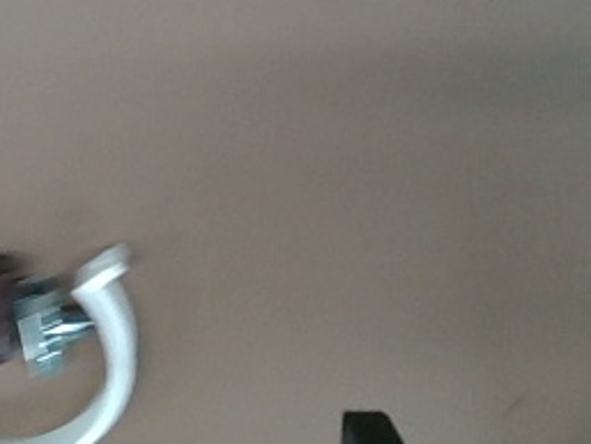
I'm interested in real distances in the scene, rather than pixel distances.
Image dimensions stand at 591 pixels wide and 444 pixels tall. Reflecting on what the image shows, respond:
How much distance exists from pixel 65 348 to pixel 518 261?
10.65 inches

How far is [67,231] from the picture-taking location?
49.9 centimetres

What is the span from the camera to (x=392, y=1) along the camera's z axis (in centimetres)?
47.0

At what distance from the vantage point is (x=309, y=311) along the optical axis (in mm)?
548

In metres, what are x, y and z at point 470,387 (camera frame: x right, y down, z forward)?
(0.104, 0.100, 0.591)

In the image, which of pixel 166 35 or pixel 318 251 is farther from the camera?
pixel 318 251

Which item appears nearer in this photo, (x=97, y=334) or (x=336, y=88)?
(x=336, y=88)

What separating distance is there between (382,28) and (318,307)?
171mm

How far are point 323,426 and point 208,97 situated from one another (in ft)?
0.76

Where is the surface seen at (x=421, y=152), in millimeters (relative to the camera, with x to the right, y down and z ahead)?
(68, -39, 513)

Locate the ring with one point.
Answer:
(83, 429)

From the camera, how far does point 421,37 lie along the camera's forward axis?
0.48m

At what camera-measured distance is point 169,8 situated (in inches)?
17.77

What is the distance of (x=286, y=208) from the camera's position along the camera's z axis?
51.5 cm

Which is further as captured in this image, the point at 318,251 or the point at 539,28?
the point at 318,251

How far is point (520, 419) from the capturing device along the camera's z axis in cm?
60.9

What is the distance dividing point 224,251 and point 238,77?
0.347 ft

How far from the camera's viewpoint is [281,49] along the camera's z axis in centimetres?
47.2
